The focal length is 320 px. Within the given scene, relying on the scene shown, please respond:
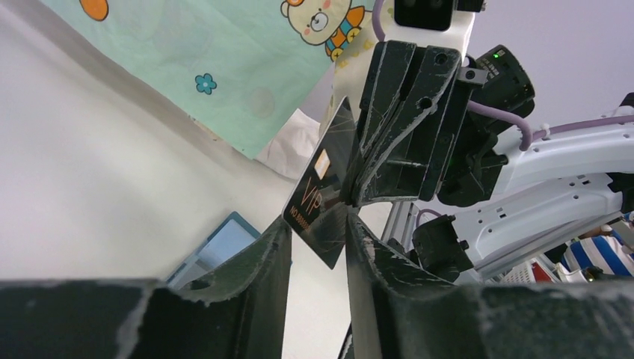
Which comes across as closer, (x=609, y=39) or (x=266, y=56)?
(x=266, y=56)

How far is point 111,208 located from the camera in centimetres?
32.6

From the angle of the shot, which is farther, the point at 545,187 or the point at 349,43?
the point at 545,187

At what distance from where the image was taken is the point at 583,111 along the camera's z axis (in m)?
0.62

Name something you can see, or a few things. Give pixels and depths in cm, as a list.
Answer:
- black credit card (321, 188): 13.0 cm

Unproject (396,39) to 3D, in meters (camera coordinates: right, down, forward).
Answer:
(0.056, -0.106, 0.240)

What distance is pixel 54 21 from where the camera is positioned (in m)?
0.42

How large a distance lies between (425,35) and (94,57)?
43.7cm

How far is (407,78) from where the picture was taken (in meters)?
0.21

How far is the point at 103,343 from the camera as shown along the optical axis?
0.03 metres

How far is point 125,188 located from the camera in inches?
13.68

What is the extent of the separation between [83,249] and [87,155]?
0.11 meters

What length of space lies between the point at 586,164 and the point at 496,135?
0.13 m

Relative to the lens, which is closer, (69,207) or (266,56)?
(69,207)

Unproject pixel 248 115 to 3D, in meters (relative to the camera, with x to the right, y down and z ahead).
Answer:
(-0.087, -0.077, 0.384)

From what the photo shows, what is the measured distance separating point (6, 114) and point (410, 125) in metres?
0.39

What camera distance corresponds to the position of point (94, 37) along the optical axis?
1.199 ft

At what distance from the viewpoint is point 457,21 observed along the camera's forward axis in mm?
225
